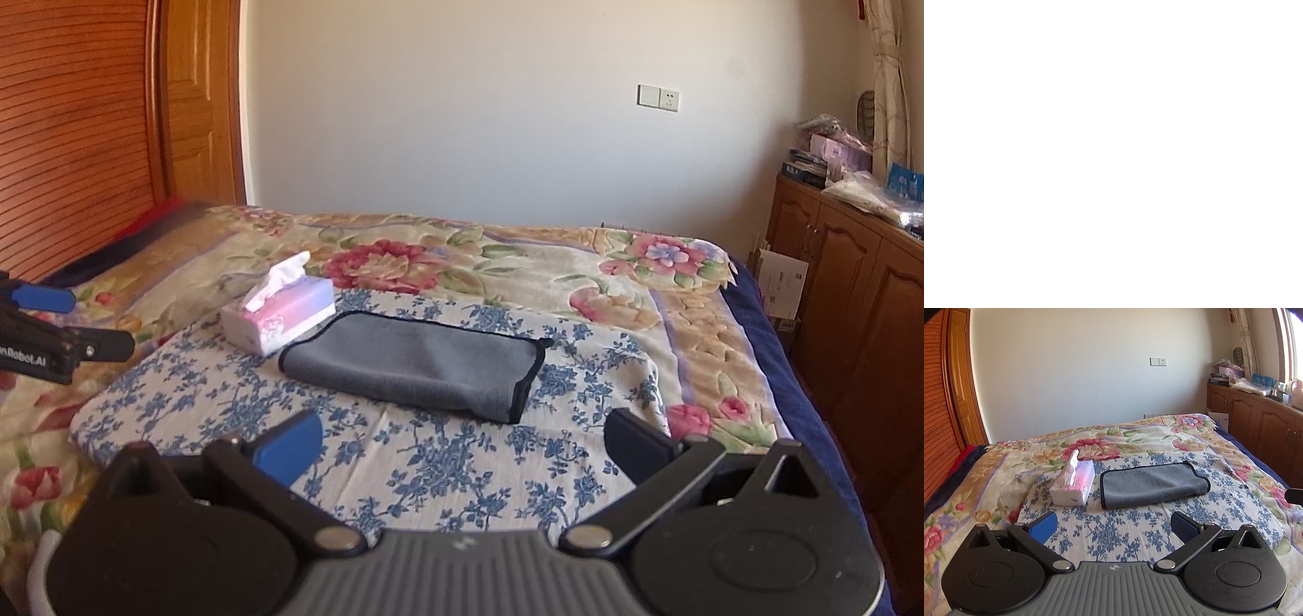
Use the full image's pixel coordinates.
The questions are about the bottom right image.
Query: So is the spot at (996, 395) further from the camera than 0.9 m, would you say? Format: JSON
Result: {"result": true}
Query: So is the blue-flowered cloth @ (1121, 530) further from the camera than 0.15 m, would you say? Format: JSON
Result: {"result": true}
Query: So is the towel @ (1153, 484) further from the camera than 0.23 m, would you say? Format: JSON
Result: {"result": true}
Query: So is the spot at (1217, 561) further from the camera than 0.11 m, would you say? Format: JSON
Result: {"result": false}
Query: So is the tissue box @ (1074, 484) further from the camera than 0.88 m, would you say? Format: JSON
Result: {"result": false}
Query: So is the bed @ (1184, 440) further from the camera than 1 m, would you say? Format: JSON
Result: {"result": false}
